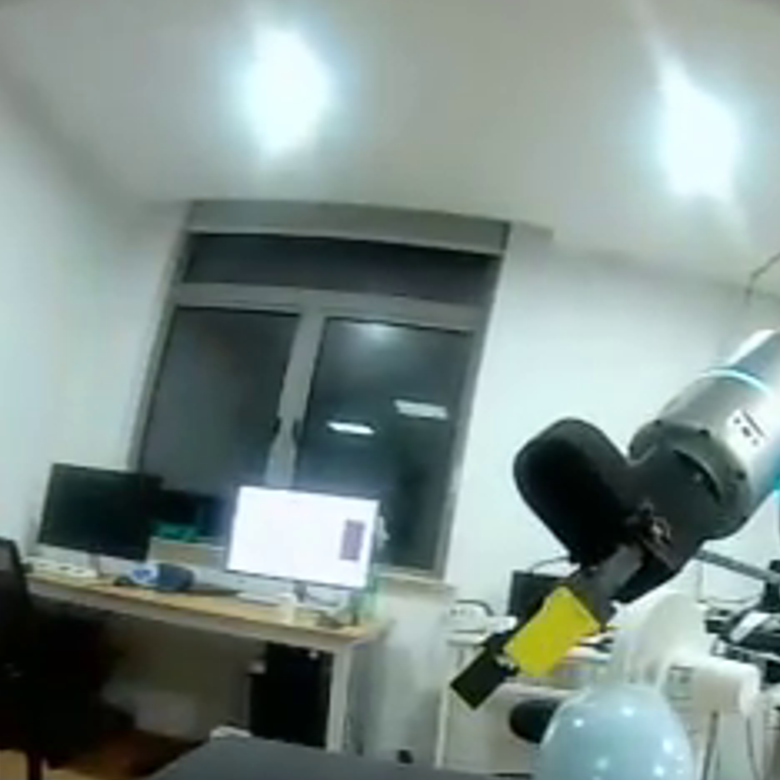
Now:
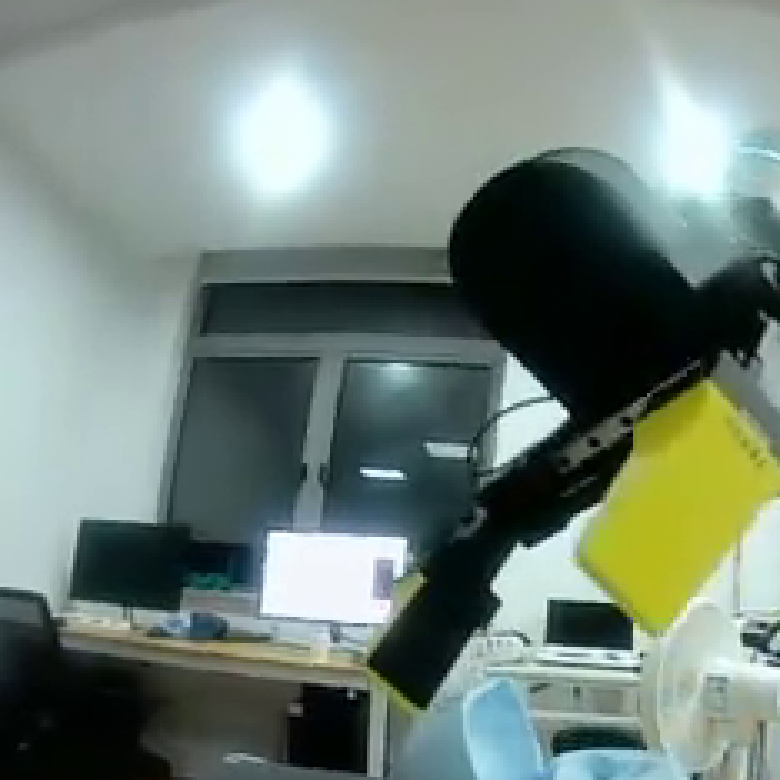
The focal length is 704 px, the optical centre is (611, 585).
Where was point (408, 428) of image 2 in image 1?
[382, 385]
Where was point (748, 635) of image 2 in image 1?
[710, 621]
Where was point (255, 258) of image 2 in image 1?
[242, 209]
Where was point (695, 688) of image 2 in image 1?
[658, 675]
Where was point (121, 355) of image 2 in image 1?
[101, 298]
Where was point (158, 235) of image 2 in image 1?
[148, 181]
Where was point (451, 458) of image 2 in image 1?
[423, 417]
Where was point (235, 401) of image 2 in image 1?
[212, 351]
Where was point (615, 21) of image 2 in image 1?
[631, 7]
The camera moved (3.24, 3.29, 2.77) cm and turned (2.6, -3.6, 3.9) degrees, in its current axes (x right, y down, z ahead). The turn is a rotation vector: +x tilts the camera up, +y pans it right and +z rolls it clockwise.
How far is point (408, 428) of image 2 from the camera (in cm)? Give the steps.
Same point in image 1: (382, 385)
Lens distortion: too large to triangulate
Estimated depth ~ 286.8 cm
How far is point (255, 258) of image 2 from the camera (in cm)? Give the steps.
Same point in image 1: (242, 209)
Lens distortion: too large to triangulate
Estimated depth ~ 271.9 cm
